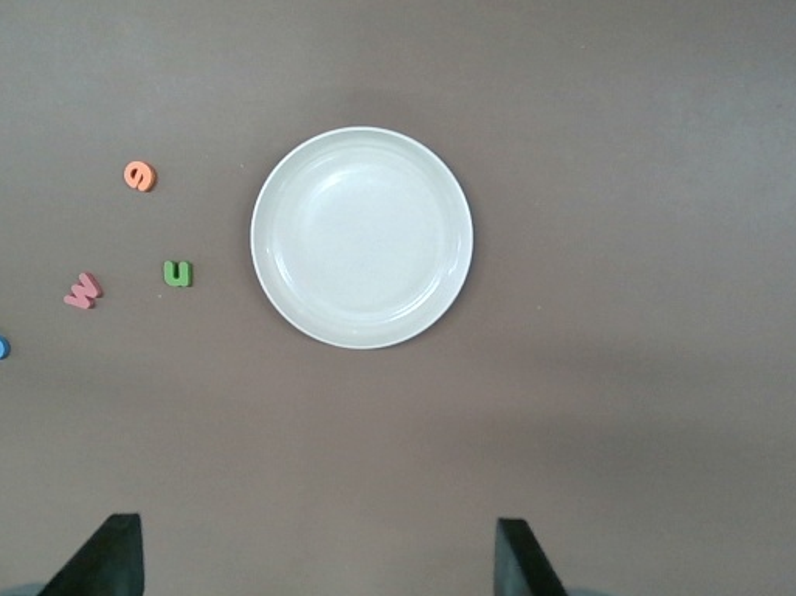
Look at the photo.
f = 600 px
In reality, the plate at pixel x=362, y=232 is 19.8 cm wide.
